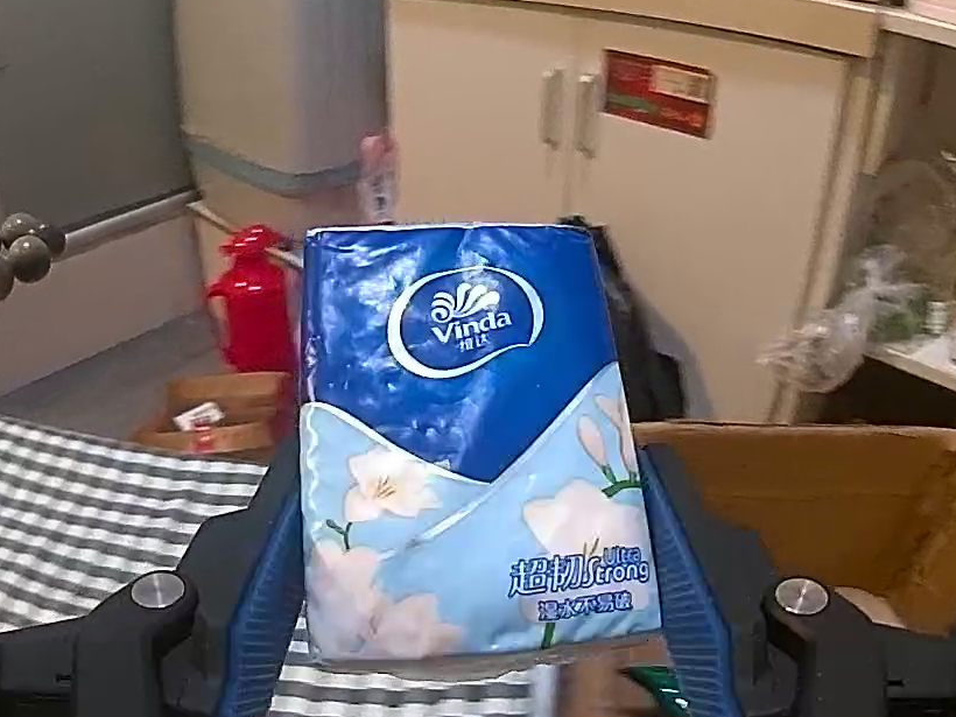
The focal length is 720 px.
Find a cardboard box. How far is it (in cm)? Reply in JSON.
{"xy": [918, 518], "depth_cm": 35.2}
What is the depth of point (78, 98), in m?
1.252
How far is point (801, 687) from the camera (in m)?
0.063
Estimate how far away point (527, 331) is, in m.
0.113
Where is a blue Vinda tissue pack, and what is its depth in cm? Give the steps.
Location: (470, 492)
Endpoints: (301, 454), (632, 441)
Apparent size = sqrt((632 - 301)^2 + (454 - 441)^2) = 331 px
Real size ≈ 4.9 cm
Depth = focal length * real size / apparent size = 720 * 4.9 / 331 = 10.7 cm
